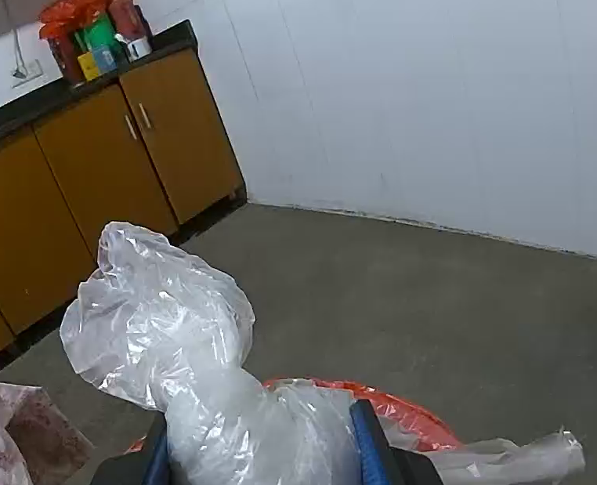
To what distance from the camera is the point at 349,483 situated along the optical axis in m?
0.105

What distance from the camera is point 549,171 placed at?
1.151 metres

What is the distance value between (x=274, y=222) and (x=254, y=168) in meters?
0.286

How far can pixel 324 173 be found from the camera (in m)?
1.777

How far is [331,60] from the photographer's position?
148.2cm

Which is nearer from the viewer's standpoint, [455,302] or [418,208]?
[455,302]

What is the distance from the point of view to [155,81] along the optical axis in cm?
179.5

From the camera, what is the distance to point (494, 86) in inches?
45.11

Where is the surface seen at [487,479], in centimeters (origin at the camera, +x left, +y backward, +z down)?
(-5.6, -12.0, 6.7)

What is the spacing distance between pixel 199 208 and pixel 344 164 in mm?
687

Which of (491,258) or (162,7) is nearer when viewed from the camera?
(491,258)

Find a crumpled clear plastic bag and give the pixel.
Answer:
[221, 404]

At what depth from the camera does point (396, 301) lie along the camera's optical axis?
125.2cm

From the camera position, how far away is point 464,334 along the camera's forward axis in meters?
1.058

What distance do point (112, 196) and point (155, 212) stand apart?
0.202 metres

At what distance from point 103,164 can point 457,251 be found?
1.283 metres

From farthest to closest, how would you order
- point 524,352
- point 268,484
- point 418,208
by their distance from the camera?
point 418,208 > point 524,352 > point 268,484

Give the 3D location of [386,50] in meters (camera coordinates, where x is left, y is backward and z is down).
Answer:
(-0.261, -1.323, -0.565)
